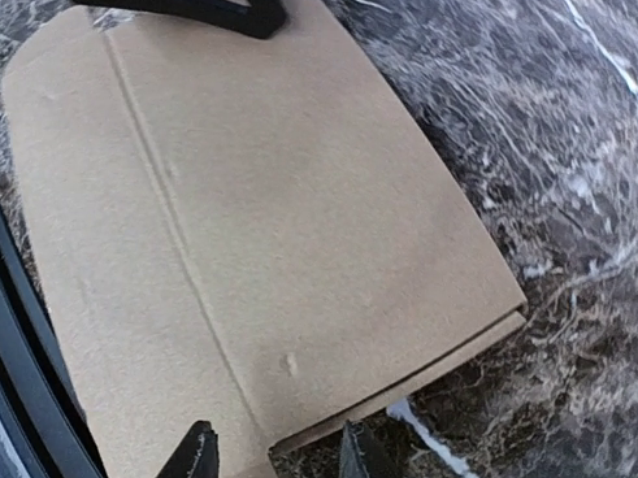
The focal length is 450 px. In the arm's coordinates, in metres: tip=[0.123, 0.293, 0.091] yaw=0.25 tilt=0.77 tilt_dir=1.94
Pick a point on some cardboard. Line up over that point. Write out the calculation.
Cardboard: pixel (267, 260)
Going straight down, the gripper lands at: (291, 426)
Offset right in the image ≈ -0.007 m
Offset up in the image ≈ 0.049 m
Image right, in the arm's axes = (cos(yaw), sin(yaw)) = (cos(0.25), sin(0.25)) = (0.969, 0.247)
Image up, in the arm's axes = (-sin(yaw), cos(yaw)) = (-0.247, 0.969)
Move = offset right × image right + offset up × image up = -0.007 × (0.969, 0.247) + 0.049 × (-0.247, 0.969) = (-0.019, 0.046) m
New position = tip + move = (0.123, 0.293) + (-0.019, 0.046) = (0.104, 0.339) m
Distance to move = √((-0.019)² + 0.046²) = 0.050 m
Lined up to begin with (within 0.02 m)? 0.050 ≥ 0.02, so no
